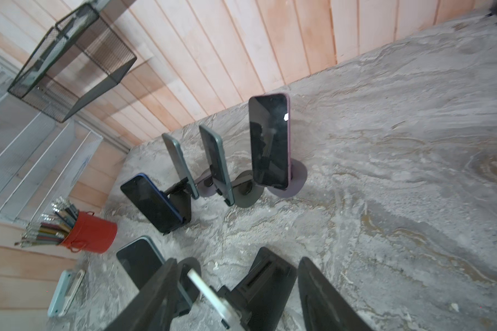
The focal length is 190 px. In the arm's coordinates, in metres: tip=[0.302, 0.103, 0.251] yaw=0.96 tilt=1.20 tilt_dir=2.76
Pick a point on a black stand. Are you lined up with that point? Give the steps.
Black stand: at (268, 275)
Spot straight below the gripper: (322, 298)
Gap right in the picture ≈ -0.059 m
Gap up in the picture ≈ 0.026 m
Picture right, in the arm's axes = (cos(yaw), sin(yaw)) = (cos(0.96), sin(0.96)) = (0.574, 0.819)
Picture up, in the arm's axes = (-sin(yaw), cos(yaw)) = (-0.819, 0.574)
Move = gap right · picture right + gap up · picture up = -0.059 · (0.574, 0.819) + 0.026 · (-0.819, 0.574) = (-0.055, -0.033) m
New position = tip + move = (0.302, 0.103) + (-0.055, -0.033) = (0.247, 0.070) m
Length of the move = √((-0.055)² + (-0.033)²) = 0.064 m
Lined up (within 0.02 m)? 0.064 ≥ 0.02, so no
